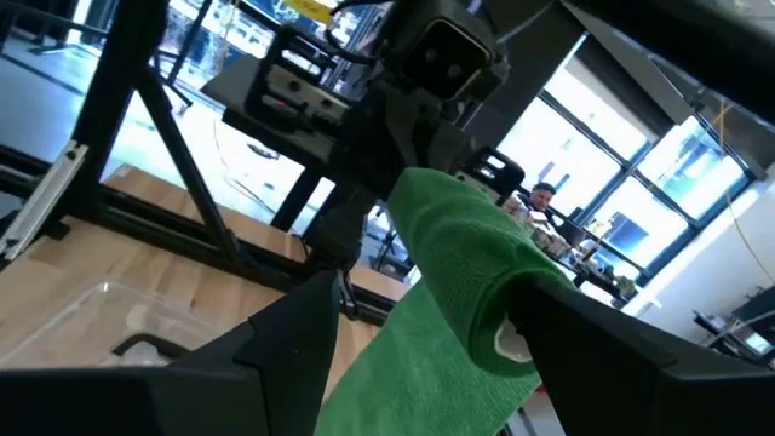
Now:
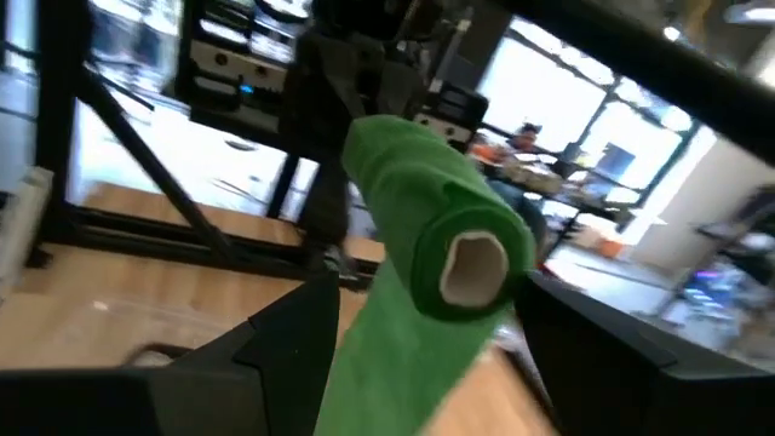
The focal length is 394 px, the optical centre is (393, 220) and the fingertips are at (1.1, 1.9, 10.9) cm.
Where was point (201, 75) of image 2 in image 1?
[269, 94]
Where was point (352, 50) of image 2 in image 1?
[416, 104]
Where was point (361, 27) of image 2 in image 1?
[425, 84]
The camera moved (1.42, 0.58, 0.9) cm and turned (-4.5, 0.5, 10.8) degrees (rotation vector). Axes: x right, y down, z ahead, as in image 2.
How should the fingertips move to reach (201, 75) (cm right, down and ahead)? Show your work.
Match in image 1: (269, 94)
Lens distortion: small
Without the rotation = (269, 94) rotated by (4.5, -0.5, -10.8) degrees = (237, 86)
Shift in x = 237 - 201 = 36 px
Pixels from centre = 237 - 393 = -156 px
Depth = (focal length * move right - pixels from centre * move ahead) / shift = (394 * 1.42 - (-156) * 0.9) / 36 = (559.48 - (-140.4)) / 36 = 699.88 / 36 = 19.4 cm
Right of the camera ≈ -9.6 cm
Down from the camera ≈ -7.2 cm
Offset = (right, down, depth) - fingertips = (-9.6, -7.2, 19.4) - (1.1, 1.9, 10.9) = (-10.7, -9.1, 8.5) cm
Is that point where the fingertips would close? no
